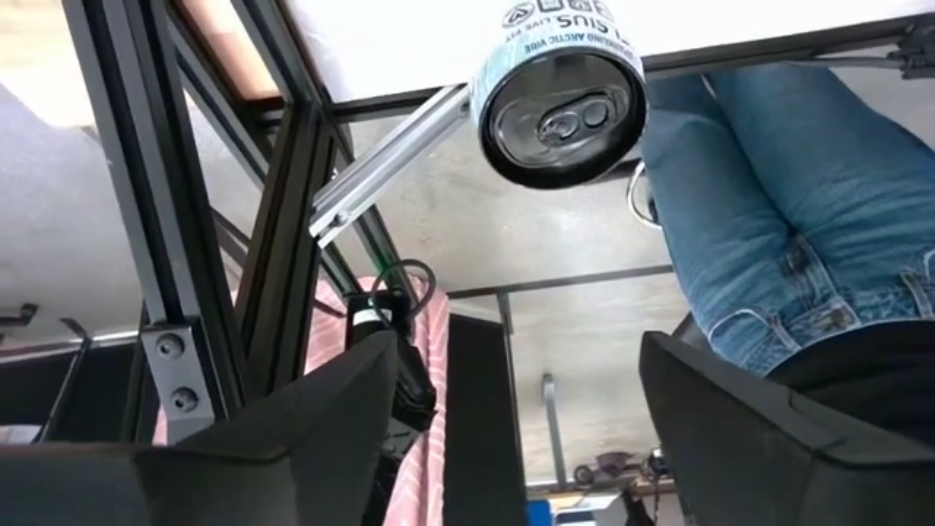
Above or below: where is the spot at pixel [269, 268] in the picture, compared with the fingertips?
above
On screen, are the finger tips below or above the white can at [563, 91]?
below
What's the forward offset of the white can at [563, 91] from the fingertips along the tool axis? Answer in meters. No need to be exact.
0.06
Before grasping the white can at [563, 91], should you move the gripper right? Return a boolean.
true
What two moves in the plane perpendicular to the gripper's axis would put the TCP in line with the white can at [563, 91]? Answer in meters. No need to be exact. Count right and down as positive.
0.02, -0.06
